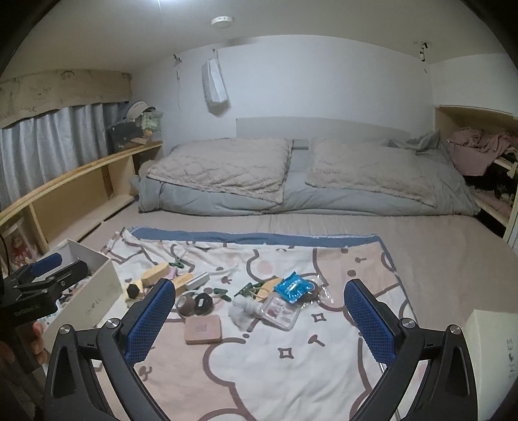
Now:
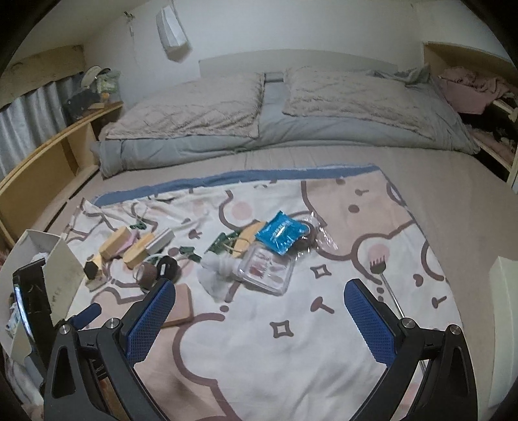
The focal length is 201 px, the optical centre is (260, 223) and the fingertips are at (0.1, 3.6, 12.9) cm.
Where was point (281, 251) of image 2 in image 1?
[292, 300]
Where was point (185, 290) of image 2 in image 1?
[217, 319]
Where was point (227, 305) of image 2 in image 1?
[248, 334]
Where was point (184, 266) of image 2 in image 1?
[217, 302]
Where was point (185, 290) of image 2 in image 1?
[217, 320]
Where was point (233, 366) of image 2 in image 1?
[248, 374]
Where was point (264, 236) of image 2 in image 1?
[280, 288]
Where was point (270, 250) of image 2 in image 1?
[283, 299]
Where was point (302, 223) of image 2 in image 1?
[310, 282]
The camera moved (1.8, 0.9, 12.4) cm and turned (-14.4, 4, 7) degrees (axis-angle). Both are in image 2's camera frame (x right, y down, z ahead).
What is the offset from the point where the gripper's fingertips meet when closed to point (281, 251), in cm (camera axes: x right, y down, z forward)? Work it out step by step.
Match in image 1: (292, 300)
Lens distortion: small
Corrected for the turn = (292, 300) rotated by (14.4, -4, -7) degrees = (282, 243)
Disparity in y = 243 - 251 = -8 px, too small to triangulate
Depth by eye: about 29.8 cm
Right of the camera: about 3.2 cm
Down from the camera: about 4.3 cm
From the fingertips = (right, down, depth) - fingertips = (3.2, 4.3, 29.8) - (0.1, 3.6, 12.9) = (3.1, 0.7, 16.9) cm
Between the fingers? no
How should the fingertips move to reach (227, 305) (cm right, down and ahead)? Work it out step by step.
Match in image 1: (248, 334)
Lens distortion: too large to triangulate
Depth by eye: about 26.3 cm
Right of the camera: about -4.7 cm
Down from the camera: about 11.7 cm
From the fingertips = (right, down, depth) - fingertips = (-4.7, 11.7, 26.3) - (0.1, 3.6, 12.9) = (-4.8, 8.1, 13.4) cm
Between the fingers? no
